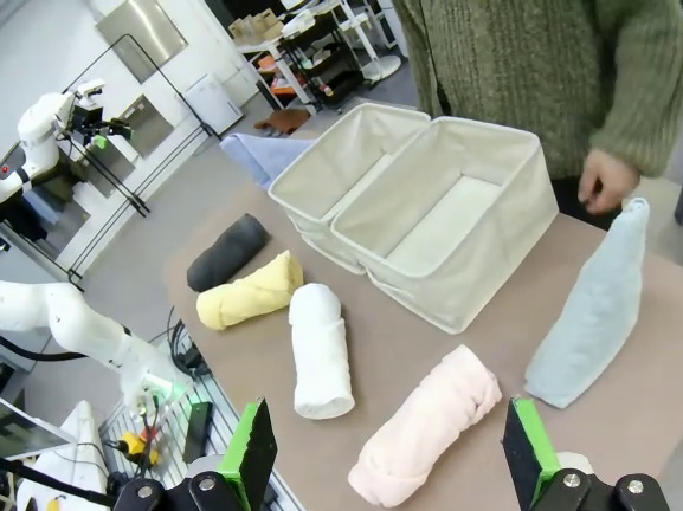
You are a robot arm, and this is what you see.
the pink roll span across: 0.073 m
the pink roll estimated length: 0.211 m
